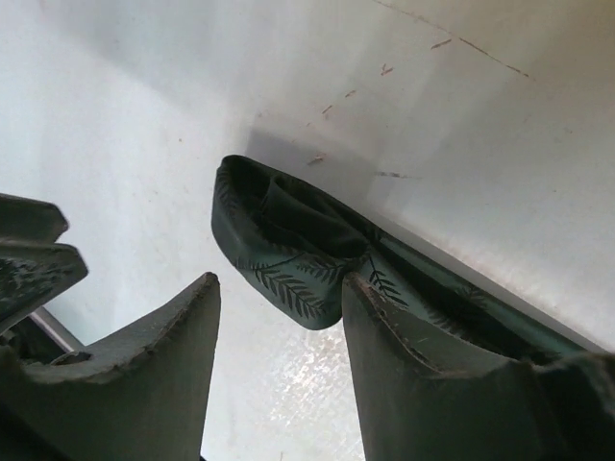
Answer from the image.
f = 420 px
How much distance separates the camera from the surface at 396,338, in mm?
Approximately 87 millimeters.
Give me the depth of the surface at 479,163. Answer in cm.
Approximately 14.6 centimeters.
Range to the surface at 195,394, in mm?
Approximately 106 millimeters.
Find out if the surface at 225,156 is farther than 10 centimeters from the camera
Yep.
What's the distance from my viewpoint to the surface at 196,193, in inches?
Approximately 8.2 inches.
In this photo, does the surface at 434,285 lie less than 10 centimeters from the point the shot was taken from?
Nope.
